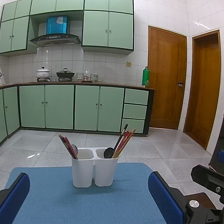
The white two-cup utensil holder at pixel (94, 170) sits 475 millimeters from the camera.
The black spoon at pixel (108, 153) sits 496 millimeters from the camera.
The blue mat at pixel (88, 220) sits 322 millimeters from the camera.
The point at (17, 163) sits 1250 millimeters from the camera.
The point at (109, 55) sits 2578 millimeters from the camera.
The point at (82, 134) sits 2244 millimeters from the camera.
